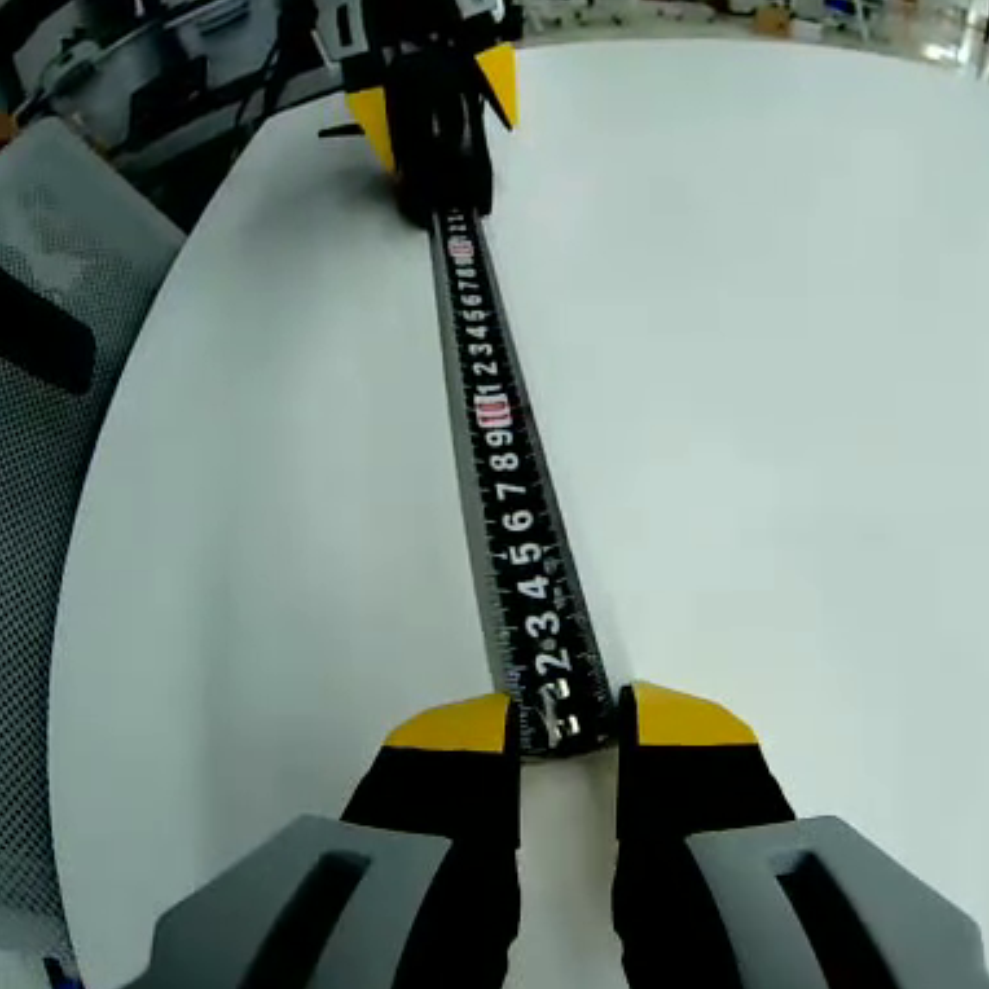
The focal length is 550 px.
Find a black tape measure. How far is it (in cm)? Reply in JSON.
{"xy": [534, 617], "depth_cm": 12.8}
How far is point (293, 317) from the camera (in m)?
0.229
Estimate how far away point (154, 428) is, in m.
0.192
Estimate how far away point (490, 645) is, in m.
0.133
